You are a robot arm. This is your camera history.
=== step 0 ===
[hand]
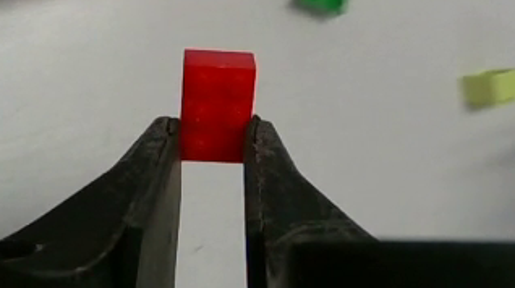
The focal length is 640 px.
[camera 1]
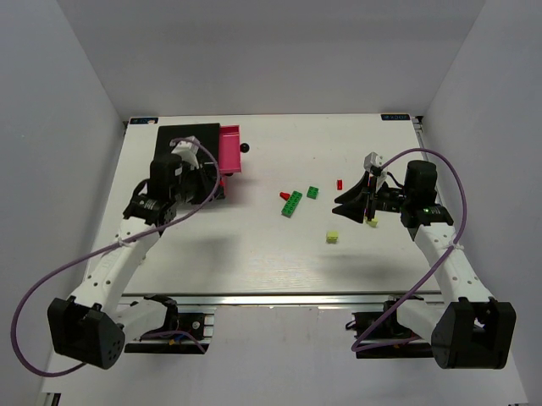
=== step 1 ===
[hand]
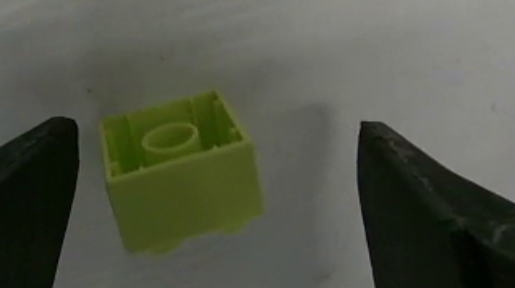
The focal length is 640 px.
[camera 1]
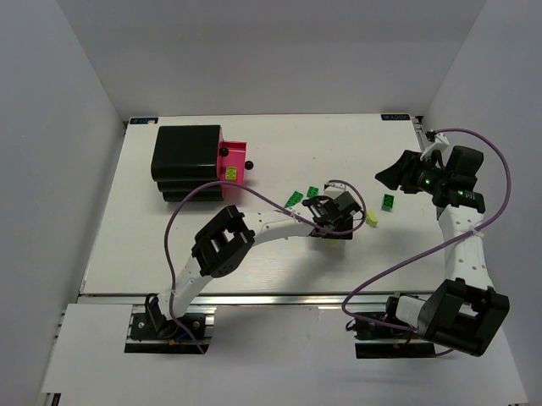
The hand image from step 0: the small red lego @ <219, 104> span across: 1.6 cm
